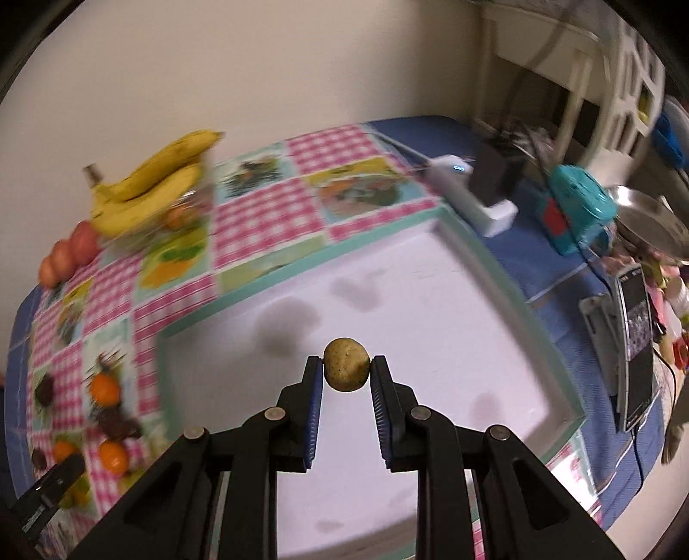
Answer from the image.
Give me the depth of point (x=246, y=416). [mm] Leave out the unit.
183
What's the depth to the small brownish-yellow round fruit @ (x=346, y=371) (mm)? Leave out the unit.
111
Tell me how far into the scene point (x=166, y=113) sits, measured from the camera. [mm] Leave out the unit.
271
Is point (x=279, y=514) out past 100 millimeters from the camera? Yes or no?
Yes
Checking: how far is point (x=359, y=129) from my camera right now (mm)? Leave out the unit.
375
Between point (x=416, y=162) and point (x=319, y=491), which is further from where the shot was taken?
point (x=416, y=162)
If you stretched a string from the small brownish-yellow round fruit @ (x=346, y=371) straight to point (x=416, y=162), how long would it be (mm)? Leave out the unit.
325
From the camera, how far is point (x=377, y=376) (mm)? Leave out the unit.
99
